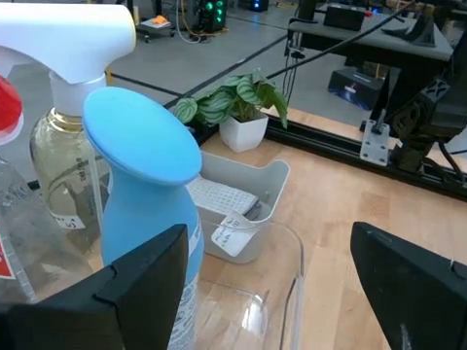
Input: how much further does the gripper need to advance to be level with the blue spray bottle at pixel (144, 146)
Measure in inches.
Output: I'd say 1.4 inches.
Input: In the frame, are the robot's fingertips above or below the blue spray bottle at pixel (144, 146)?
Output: In the frame, the robot's fingertips are below the blue spray bottle at pixel (144, 146).
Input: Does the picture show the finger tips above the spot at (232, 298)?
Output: Yes.
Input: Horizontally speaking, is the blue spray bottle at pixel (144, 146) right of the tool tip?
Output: no
